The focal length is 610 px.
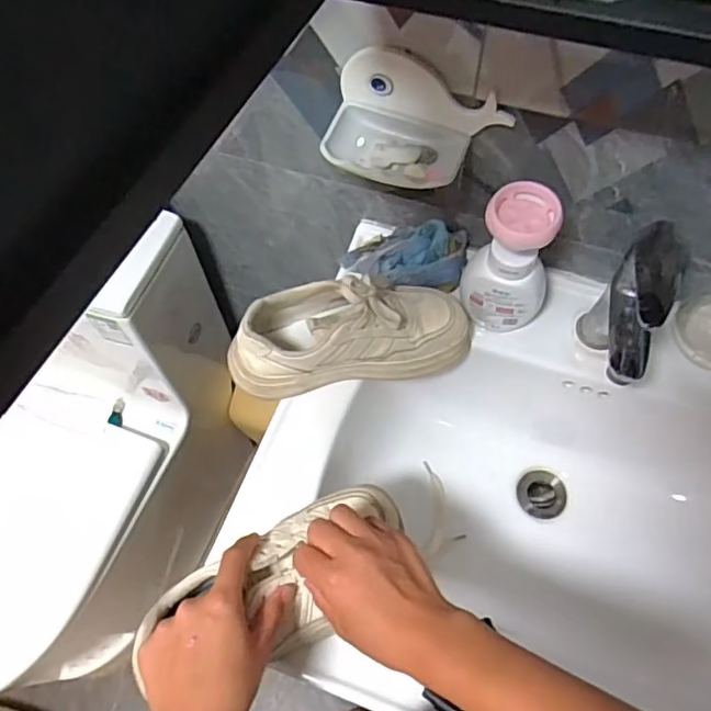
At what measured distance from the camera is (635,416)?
0.669 metres

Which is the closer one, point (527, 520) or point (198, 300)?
point (527, 520)

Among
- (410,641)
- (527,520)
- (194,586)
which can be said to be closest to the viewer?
(410,641)

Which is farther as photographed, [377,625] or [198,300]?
[198,300]

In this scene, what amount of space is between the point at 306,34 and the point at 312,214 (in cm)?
23.2

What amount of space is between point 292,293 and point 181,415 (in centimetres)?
47.2

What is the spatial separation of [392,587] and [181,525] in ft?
2.457

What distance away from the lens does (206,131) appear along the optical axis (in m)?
0.292

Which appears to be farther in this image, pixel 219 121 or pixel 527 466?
pixel 527 466

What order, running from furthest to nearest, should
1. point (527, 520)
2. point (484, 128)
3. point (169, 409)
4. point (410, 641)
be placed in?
1. point (169, 409)
2. point (527, 520)
3. point (484, 128)
4. point (410, 641)

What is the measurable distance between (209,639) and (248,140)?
0.509 metres

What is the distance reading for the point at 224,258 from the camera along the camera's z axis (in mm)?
885

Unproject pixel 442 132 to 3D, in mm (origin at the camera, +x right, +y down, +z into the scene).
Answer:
(81, -208, 572)

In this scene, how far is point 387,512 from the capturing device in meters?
0.527

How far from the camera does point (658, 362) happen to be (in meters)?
0.651

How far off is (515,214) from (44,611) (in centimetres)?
81.0

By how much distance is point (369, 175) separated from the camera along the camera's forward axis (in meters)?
0.557

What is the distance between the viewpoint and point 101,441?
0.926m

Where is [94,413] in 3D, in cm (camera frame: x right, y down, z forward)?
(-40.3, 8.9, 94.9)

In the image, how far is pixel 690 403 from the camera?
0.632m

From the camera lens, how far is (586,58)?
0.482 m

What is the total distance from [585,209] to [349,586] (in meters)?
0.419

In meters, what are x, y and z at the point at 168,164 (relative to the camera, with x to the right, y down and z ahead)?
(-0.083, -0.085, 0.273)
